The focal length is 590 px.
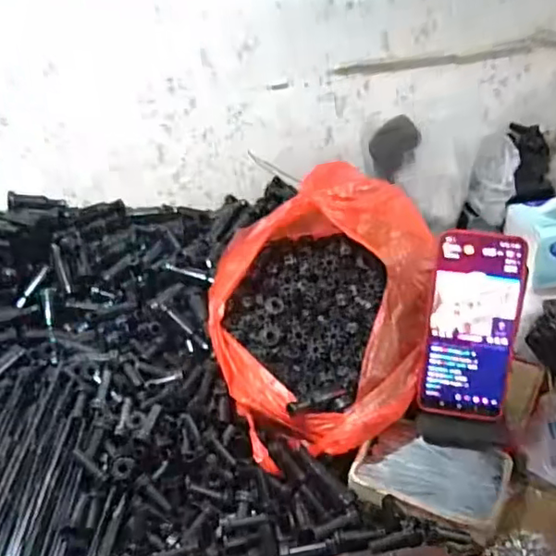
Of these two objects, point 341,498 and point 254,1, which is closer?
point 341,498

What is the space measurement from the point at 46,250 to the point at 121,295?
4.85 inches

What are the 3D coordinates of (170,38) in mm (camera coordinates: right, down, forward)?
(-122, -274, 712)

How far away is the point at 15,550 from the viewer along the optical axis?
0.458m

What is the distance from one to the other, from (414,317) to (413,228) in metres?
0.091

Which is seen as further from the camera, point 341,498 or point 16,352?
point 16,352

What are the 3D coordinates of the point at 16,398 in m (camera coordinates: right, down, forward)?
(-0.254, 0.118, 0.583)

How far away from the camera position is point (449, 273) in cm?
50.9

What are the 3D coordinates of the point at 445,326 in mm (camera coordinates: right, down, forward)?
(150, 43, 514)

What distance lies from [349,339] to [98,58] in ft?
1.448

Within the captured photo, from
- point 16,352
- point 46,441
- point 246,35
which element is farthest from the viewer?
point 246,35

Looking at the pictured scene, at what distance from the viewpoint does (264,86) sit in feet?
2.493

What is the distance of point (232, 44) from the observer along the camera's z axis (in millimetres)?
727

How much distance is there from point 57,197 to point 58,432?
14.61 inches

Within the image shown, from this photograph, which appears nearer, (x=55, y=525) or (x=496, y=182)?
(x=55, y=525)

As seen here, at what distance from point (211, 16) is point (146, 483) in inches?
20.41

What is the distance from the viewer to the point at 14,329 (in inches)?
27.60

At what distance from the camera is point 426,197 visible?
0.741 meters

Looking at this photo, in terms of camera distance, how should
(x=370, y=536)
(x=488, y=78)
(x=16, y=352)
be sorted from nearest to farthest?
1. (x=370, y=536)
2. (x=16, y=352)
3. (x=488, y=78)

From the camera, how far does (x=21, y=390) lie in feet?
1.935

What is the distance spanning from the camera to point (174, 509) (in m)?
0.502

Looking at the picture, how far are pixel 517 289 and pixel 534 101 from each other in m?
0.452

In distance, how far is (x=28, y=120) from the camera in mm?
745
